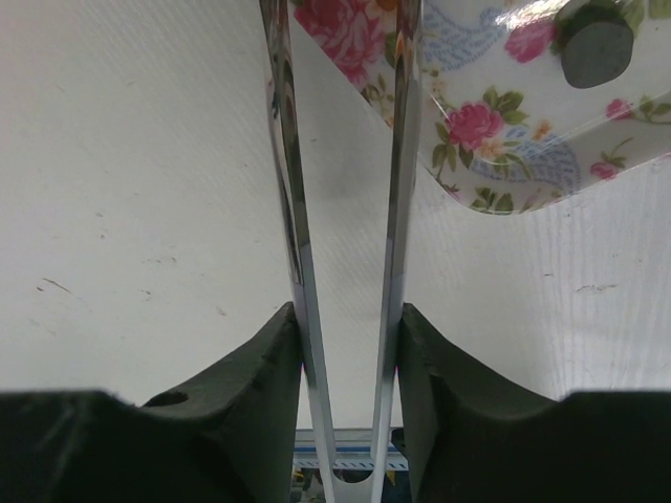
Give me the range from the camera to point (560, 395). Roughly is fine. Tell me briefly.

Roughly 29 cm.

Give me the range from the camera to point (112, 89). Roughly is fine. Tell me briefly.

Roughly 16 cm.

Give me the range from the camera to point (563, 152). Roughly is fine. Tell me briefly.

Roughly 15 cm.

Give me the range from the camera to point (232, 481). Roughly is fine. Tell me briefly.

Roughly 6 cm.

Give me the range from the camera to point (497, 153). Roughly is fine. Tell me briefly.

Roughly 15 cm.

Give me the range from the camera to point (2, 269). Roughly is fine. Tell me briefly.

Roughly 27 cm.

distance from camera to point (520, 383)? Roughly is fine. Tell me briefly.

28 cm or so.

